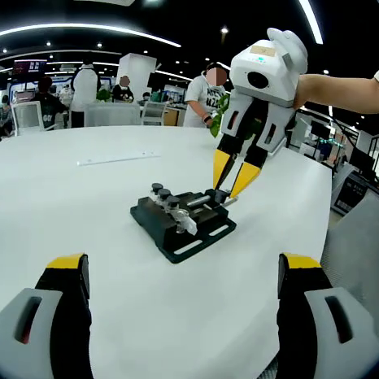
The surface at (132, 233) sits 0.26m from the camera.
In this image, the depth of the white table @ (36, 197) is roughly 0.26m.
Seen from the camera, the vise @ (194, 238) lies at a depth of 0.27m.
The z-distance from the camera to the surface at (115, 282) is 0.17m.
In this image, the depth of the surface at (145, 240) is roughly 0.25m.
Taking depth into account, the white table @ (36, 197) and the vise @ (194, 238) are 0.34m apart.
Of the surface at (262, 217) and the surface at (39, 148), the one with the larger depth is the surface at (39, 148).
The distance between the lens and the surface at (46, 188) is 0.30m.
